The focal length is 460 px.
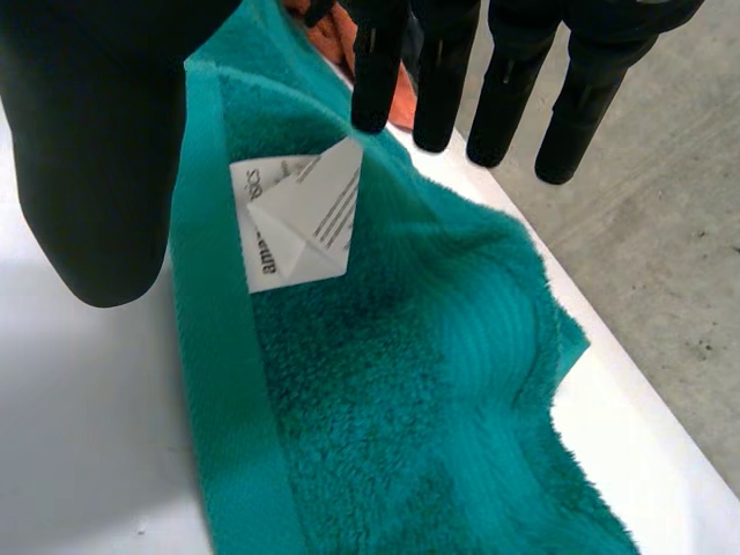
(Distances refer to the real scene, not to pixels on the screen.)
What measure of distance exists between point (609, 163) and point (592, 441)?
0.439m

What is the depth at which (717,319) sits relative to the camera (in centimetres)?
53.2

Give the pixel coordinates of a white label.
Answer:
(302, 226)

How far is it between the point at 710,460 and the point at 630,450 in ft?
0.928

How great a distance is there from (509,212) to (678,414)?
325 mm

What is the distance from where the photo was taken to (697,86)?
553 mm

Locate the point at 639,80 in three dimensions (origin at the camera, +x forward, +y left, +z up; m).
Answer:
(0.591, -0.359, 0.254)

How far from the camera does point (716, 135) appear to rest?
54.0cm

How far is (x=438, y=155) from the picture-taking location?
1.726 feet

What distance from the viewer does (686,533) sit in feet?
1.049

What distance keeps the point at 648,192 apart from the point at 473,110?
11.42 inches

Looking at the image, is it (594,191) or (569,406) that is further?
(594,191)

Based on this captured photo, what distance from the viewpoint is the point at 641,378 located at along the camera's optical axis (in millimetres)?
549

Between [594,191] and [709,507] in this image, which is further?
[594,191]

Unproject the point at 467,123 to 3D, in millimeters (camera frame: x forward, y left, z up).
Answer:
(738, -165, 244)

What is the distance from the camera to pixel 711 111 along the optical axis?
0.543 meters

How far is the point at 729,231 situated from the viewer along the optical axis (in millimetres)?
529

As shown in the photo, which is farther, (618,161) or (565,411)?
(618,161)
